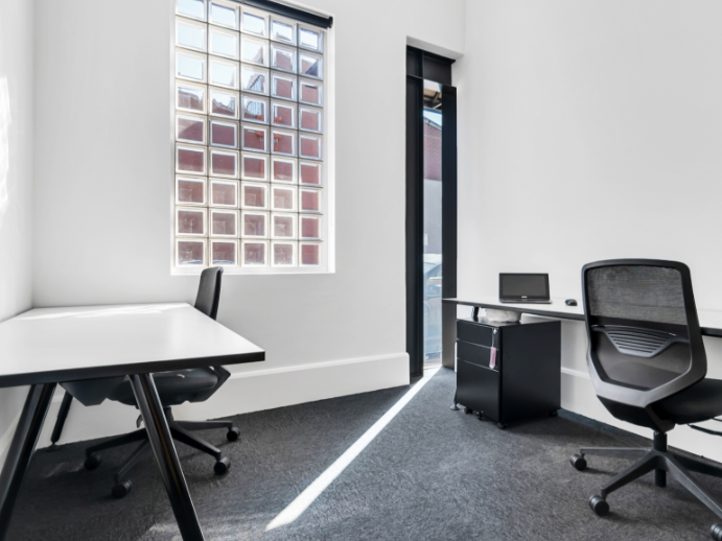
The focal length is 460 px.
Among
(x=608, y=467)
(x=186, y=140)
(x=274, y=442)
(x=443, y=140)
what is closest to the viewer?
(x=608, y=467)

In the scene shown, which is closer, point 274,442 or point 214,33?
point 274,442

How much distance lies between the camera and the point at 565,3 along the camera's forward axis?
2965mm

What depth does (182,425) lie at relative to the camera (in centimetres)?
241

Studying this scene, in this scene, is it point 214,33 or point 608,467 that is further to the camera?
point 214,33

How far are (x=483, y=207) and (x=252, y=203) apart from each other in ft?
6.01

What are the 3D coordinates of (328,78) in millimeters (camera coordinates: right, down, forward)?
(-236, -1439, 3410)

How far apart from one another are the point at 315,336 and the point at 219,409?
0.77 metres

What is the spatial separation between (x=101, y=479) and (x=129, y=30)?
7.89ft

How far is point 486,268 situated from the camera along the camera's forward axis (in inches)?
144

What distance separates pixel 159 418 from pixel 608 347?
5.49 feet

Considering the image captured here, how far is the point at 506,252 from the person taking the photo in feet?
11.3

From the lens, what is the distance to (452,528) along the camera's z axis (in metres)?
1.69

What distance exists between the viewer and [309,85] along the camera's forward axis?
3382 millimetres

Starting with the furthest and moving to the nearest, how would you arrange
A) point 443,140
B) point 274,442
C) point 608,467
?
point 443,140
point 274,442
point 608,467

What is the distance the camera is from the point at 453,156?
4.01m

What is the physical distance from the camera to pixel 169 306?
8.19 ft

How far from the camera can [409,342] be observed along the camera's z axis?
386 cm

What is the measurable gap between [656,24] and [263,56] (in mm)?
2466

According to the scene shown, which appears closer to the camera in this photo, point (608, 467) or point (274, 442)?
point (608, 467)

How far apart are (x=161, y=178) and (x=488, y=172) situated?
2.40 meters

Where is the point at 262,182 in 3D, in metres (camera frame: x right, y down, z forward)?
(-0.68, -0.62, 3.21)

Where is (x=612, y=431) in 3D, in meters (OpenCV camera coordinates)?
(1.46, 0.94, 2.56)
